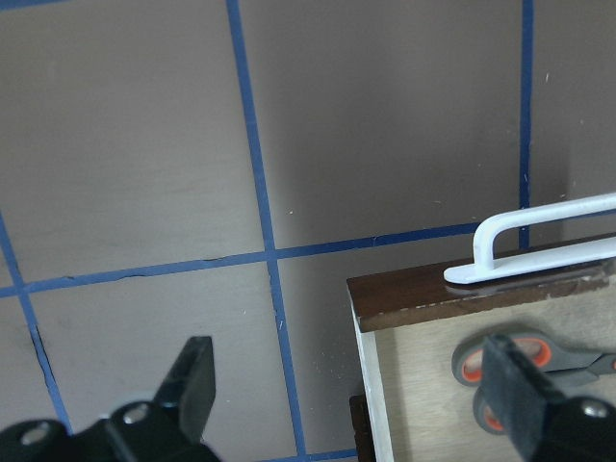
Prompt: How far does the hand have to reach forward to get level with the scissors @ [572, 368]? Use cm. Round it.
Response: Close to 15 cm.

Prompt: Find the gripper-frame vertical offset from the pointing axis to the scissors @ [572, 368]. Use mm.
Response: Go 92 mm down.

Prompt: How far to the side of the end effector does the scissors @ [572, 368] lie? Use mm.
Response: About 169 mm right, I think.

